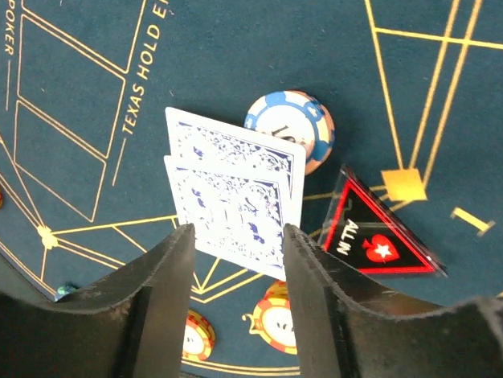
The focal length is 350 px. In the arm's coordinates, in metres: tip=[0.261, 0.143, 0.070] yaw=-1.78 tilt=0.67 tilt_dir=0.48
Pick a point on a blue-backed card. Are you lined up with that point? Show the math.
Blue-backed card: at (232, 199)
Going straight down, the gripper lands at: (270, 219)
Gap right in the picture ≈ -0.025 m
Gap up in the picture ≈ 0.006 m
Picture right, in the arm's axes = (cos(yaw), sin(yaw)) = (cos(-1.78), sin(-1.78)) = (-0.208, -0.978)
Picture up, in the arm's axes = (-sin(yaw), cos(yaw)) = (0.978, -0.208)
Move = gap right × picture right + gap up × picture up = -0.025 × (-0.208, -0.978) + 0.006 × (0.978, -0.208) = (0.011, 0.023) m
Goal = tip + move = (0.261, 0.143) + (0.011, 0.023) = (0.272, 0.166) m
Distance to move = √(0.011² + 0.023²) = 0.025 m
Lined up (within 0.02 m)? 0.025 ≥ 0.02, so no
